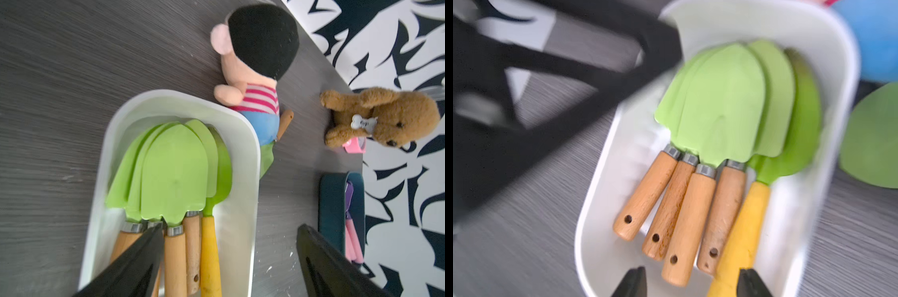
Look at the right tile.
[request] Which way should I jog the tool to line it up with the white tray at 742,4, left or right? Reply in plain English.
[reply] Compared with the jaws, the white tray at 742,4 is off to the right.
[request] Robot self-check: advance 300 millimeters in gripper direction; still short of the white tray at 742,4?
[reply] No
